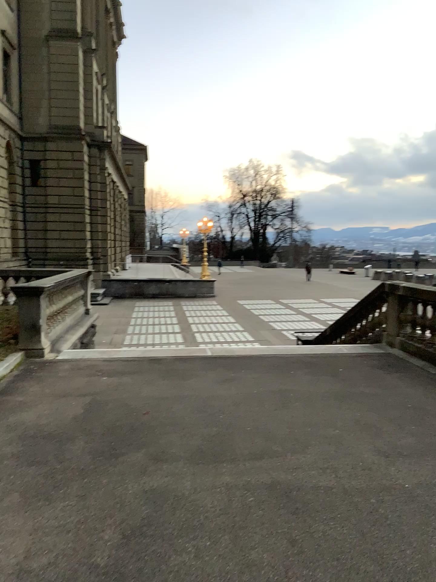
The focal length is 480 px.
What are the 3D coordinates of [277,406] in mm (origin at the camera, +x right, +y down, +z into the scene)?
(616, 1255, 4953)

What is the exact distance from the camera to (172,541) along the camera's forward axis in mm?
2682

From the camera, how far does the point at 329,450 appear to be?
3.92 metres

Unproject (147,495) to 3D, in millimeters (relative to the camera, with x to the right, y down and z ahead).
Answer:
(-456, 1382, 3162)

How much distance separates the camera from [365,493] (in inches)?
128

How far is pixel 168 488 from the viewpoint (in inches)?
128

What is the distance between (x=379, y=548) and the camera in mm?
2658

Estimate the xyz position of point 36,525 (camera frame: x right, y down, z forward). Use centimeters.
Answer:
(-105, 140, 280)

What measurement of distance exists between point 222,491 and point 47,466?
133 cm

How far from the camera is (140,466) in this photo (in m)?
3.59

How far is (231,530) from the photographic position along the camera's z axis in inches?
110

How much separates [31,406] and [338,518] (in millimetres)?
3191

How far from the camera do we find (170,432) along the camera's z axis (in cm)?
426

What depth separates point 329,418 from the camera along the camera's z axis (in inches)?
183
